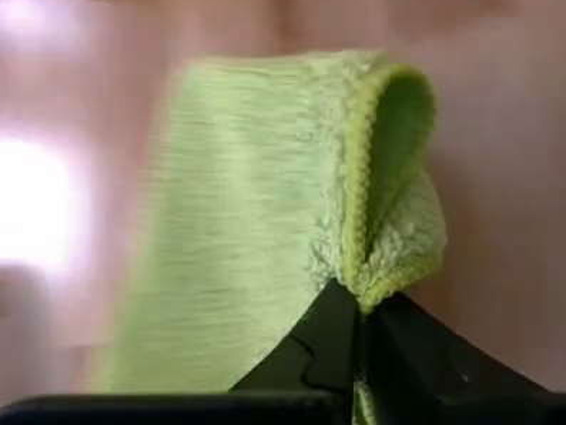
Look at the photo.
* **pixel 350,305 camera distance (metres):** 0.086
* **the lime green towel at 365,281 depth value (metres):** 0.094
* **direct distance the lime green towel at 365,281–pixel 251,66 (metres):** 0.099
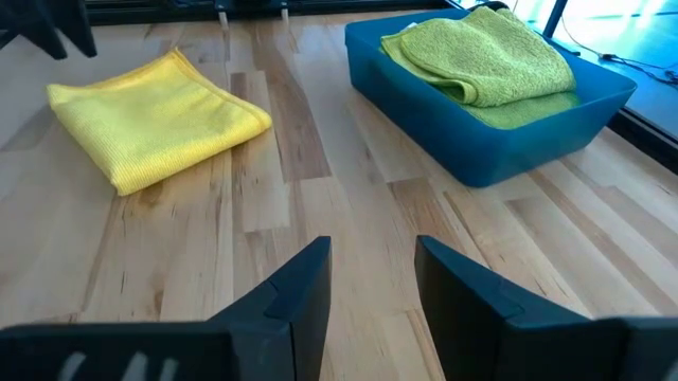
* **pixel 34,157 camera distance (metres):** 0.311
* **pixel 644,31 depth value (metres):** 3.101
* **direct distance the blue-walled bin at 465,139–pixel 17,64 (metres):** 0.566
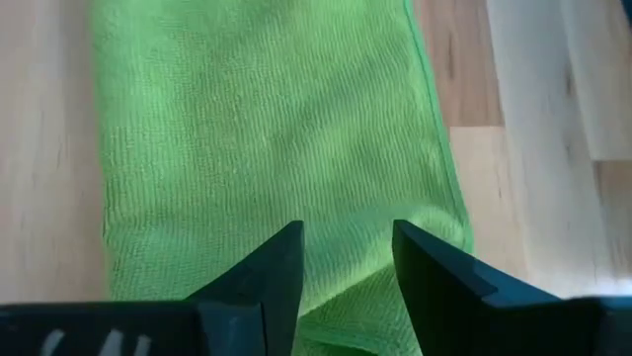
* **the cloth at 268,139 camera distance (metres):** 0.143
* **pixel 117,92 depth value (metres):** 0.139
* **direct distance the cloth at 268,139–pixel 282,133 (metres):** 0.007
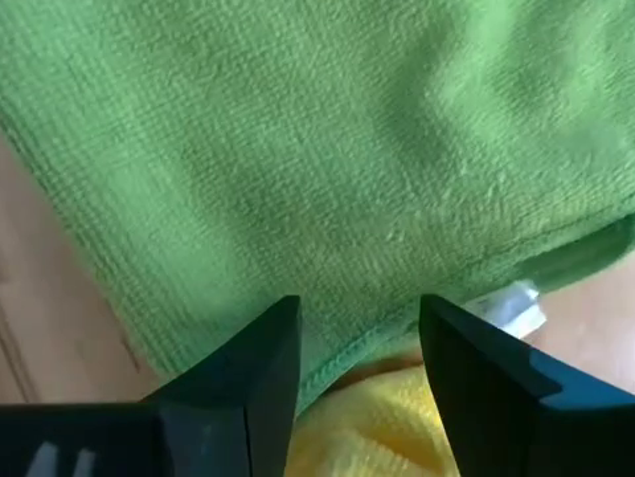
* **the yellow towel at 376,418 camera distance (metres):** 0.115
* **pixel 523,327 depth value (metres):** 0.124
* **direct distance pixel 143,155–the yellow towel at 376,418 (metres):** 0.090
